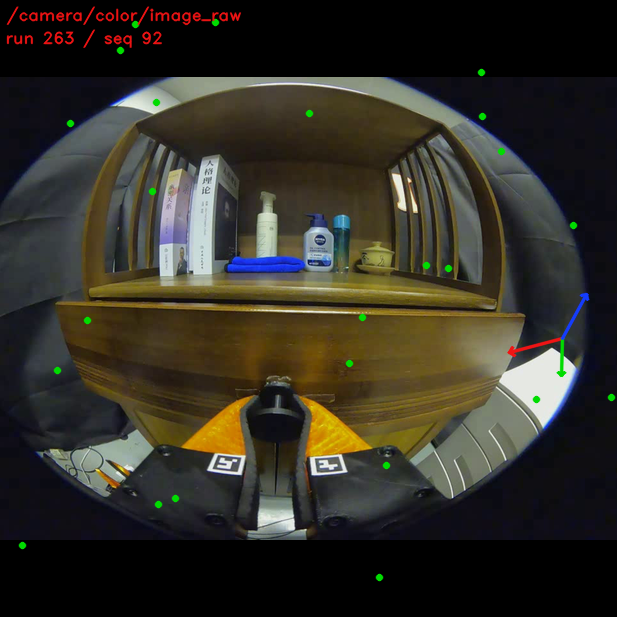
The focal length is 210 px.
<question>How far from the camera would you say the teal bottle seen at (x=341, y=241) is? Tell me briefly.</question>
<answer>Depth: 40.8 centimeters.</answer>
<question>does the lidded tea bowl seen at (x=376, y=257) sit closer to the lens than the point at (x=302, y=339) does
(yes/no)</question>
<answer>no</answer>
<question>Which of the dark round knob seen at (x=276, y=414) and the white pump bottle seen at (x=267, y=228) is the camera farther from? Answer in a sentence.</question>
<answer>The white pump bottle is deeper.</answer>
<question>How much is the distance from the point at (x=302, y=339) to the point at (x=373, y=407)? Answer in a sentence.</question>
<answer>It's about 10.2 centimeters.</answer>
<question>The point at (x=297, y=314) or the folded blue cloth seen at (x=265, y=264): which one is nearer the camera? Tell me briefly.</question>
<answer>The point at (x=297, y=314).</answer>
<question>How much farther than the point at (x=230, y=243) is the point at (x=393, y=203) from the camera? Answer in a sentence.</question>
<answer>The gap is 6.2 centimeters.</answer>
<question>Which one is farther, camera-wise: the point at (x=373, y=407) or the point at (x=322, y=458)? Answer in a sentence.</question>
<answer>The point at (x=373, y=407) sits farther back.</answer>
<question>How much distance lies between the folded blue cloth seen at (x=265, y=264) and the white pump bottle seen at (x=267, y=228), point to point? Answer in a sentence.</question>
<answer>I'd say 10.3 centimeters.</answer>
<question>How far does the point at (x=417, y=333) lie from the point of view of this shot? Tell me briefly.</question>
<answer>Around 14.9 centimeters.</answer>
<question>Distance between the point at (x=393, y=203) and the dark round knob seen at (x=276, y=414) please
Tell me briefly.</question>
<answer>approx 58.0 centimeters</answer>
